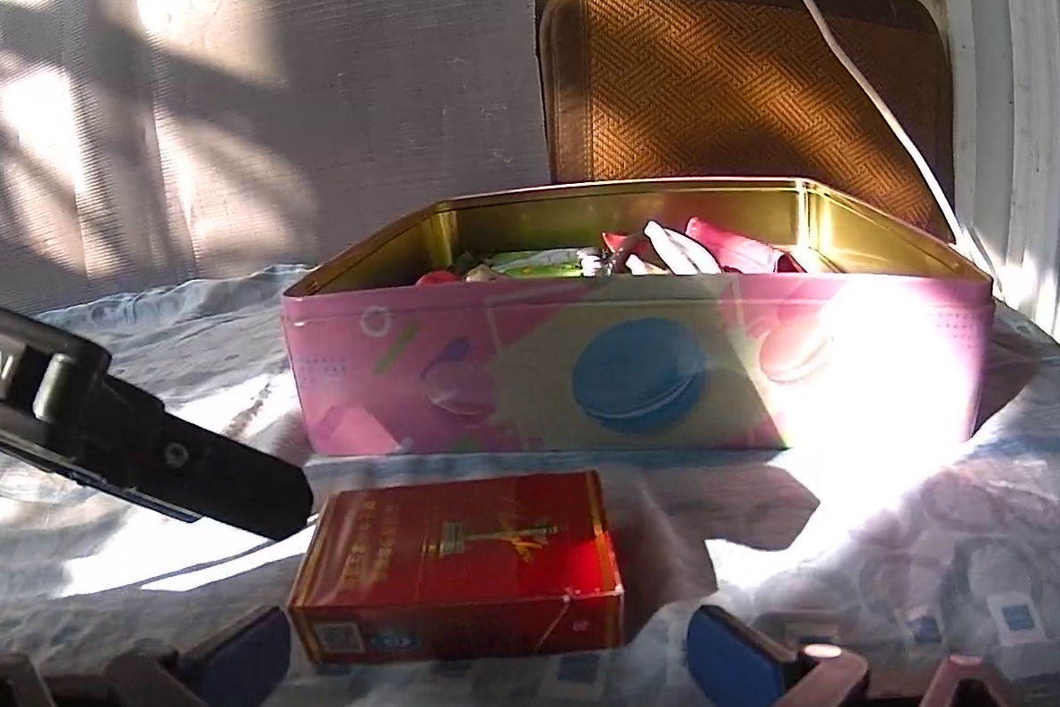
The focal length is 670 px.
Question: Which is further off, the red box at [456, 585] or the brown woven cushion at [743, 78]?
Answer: the brown woven cushion

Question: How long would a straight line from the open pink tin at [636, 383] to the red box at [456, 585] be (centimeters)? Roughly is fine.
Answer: 11cm

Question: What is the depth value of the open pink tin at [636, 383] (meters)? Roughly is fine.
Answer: 0.24m

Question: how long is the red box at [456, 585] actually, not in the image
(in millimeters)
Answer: 88mm

